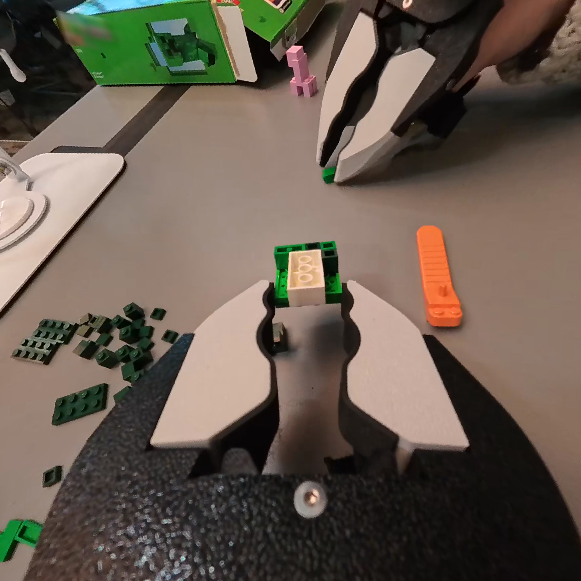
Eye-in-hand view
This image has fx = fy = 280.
Depth estimate for the tiny brick at (328, 175), please.
A: 13.1 cm B: 40.9 cm C: 23.2 cm

C

Camera distance of the grey table at (226, 194)?
A: 16.5 cm B: 26.0 cm C: 10.4 cm

B

Straight-line distance, the partly built lego block at (307, 275) to the spot at pixel (303, 141)?
A: 61.5 cm B: 20.3 cm C: 35.3 cm

B

The partly built lego block at (307, 275) — depth?
A: 8.9 cm B: 12.6 cm

B

What is the depth value of the opened green box at (175, 38)?
A: 35.5 cm B: 18.6 cm

A

please estimate depth for the spot at pixel (506, 315)
A: 14.6 cm B: 24.5 cm C: 8.7 cm

A

Which is at a greater distance from the camera, the spot at pixel (518, 166) or the spot at pixel (407, 501)?
A: the spot at pixel (407, 501) B: the spot at pixel (518, 166)

B

